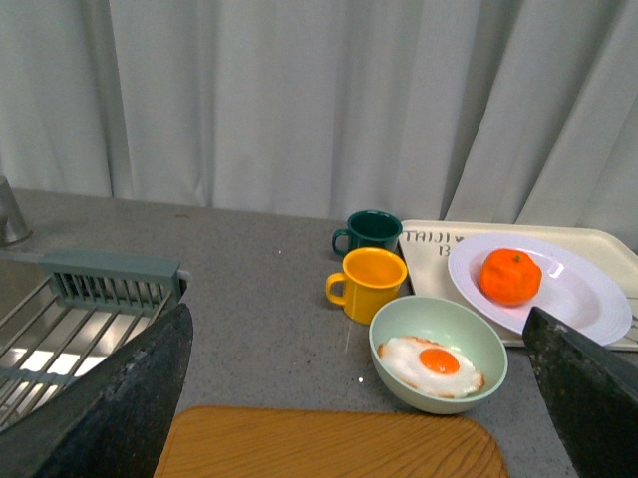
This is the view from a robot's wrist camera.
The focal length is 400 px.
* **the yellow mug seen at (x=373, y=276) horizontal side vs hand:** Right
* **depth to the yellow mug seen at (x=373, y=276):** 0.504m
